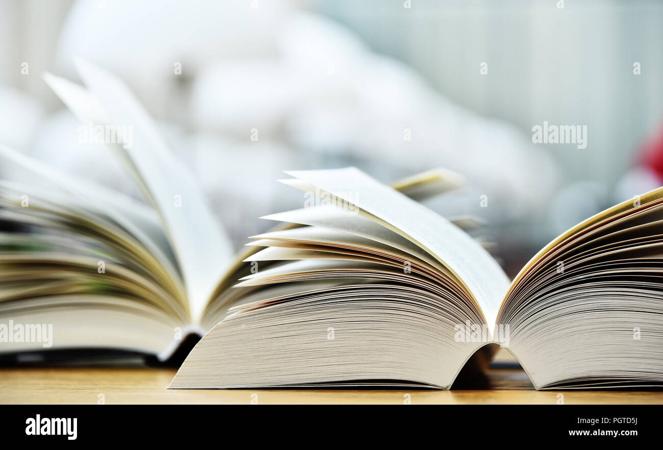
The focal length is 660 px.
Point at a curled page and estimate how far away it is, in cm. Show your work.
Pixel: (419, 231)
Opposite edges: (291, 171), (504, 290)
Size in the image = √((504 − 291)² + (290 − 171)²) = 244 px
Actual size ≈ 10.0 cm
Depth = focal length × actual size ÷ size in the image = 660 × 10.0 ÷ 244 = 27.0 cm
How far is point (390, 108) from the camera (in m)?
0.334
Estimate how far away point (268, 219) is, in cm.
32.4
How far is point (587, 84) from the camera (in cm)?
32.5
